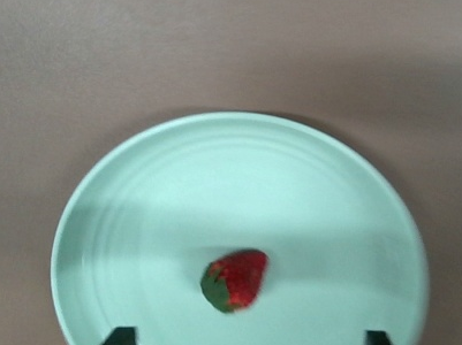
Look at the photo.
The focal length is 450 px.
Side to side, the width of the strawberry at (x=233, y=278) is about 1.2 inches.
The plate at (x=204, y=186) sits 9.3 inches from the camera.
